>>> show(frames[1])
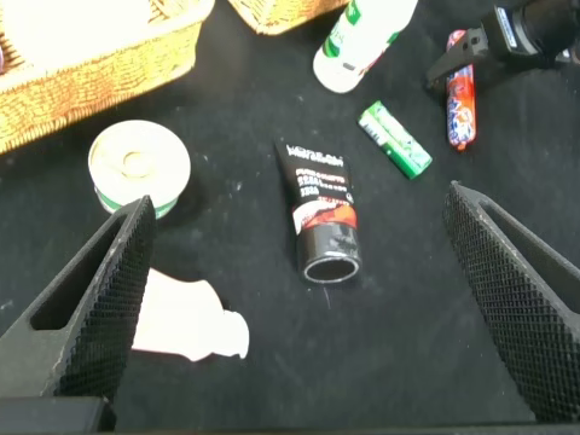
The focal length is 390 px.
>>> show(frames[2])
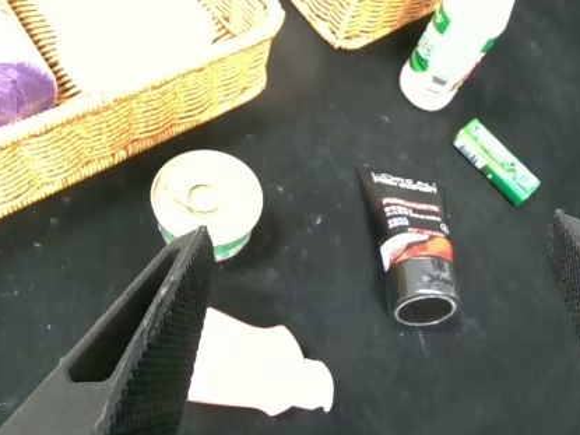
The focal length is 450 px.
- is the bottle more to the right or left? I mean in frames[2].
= right
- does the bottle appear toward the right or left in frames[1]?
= left
